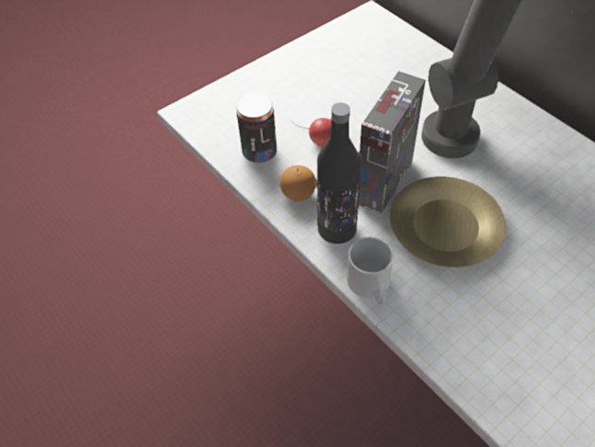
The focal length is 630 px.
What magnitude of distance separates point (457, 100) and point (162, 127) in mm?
1419

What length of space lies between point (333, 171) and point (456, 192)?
0.33 meters

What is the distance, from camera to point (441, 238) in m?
1.17

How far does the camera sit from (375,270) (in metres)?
1.13

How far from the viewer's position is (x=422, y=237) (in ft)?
3.84

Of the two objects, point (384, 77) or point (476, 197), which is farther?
point (384, 77)

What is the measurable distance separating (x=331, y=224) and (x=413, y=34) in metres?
0.68

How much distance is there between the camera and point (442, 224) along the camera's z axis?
46.74 inches

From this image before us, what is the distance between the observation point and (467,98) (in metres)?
1.18

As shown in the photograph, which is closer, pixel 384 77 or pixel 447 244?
pixel 447 244

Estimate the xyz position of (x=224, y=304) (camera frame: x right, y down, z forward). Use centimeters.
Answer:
(-21.5, 23.8, 186.9)

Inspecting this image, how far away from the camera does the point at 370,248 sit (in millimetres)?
1106

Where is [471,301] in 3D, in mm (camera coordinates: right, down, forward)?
(306, 136, 1088)

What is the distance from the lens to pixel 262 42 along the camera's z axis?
8.630 ft

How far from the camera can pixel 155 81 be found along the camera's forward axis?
249.5 cm

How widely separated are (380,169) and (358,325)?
79.4cm

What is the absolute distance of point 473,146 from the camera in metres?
1.28

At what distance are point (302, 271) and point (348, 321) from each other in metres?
0.22

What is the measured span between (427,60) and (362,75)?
0.17 meters

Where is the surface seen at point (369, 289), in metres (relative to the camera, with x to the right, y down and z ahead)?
(0.124, 0.113, 1.075)
